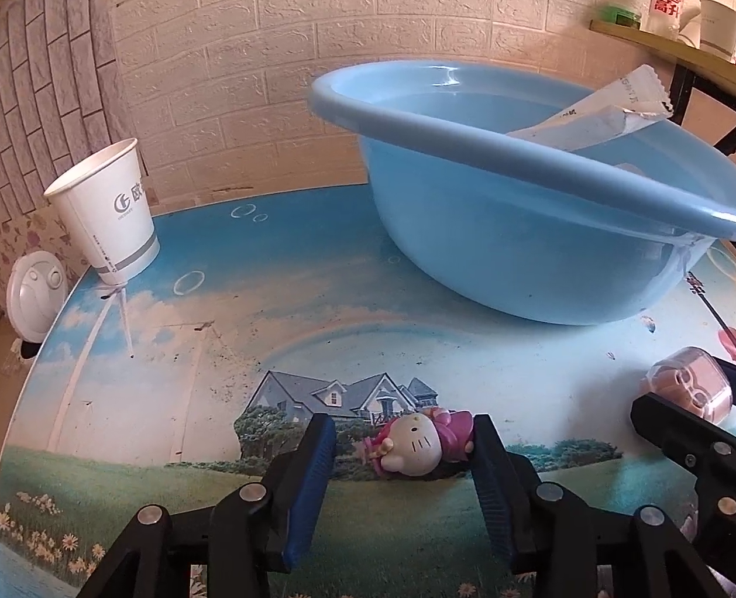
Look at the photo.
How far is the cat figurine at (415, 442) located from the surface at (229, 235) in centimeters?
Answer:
20.8 cm
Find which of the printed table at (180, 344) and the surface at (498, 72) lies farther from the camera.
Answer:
the surface at (498, 72)
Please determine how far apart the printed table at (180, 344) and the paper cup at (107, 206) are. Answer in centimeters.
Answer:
12.5 cm
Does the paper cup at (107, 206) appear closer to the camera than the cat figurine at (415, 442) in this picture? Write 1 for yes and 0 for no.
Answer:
0
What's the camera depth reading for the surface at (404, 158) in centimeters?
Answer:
13.2 cm
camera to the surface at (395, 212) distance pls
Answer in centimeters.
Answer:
17.2 cm
